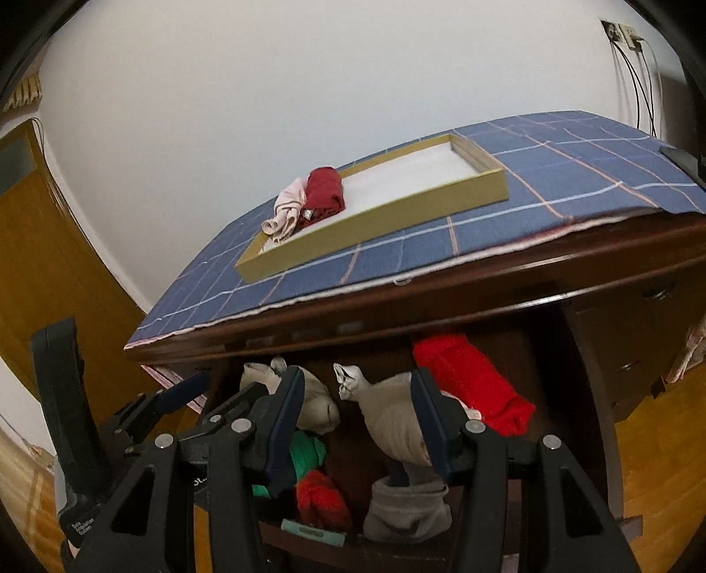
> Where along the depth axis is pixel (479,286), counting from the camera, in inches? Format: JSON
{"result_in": 7.3}
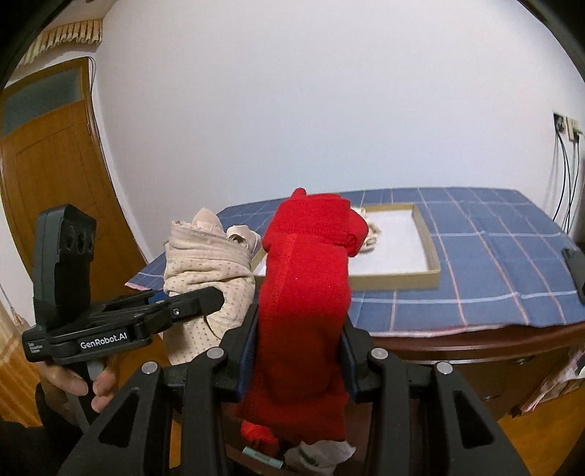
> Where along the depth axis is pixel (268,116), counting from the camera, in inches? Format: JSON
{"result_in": 28.5}
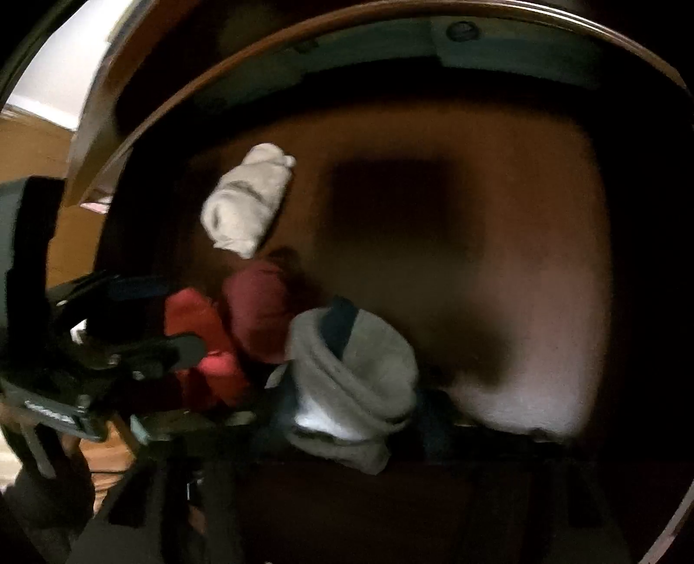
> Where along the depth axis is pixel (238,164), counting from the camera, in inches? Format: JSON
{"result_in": 8.2}
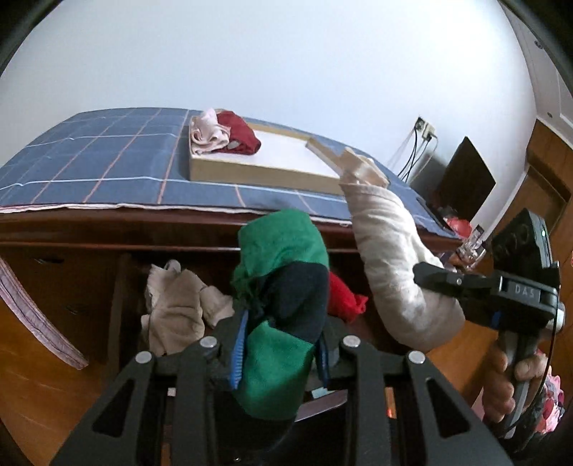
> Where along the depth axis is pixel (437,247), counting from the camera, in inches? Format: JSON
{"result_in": 14.9}
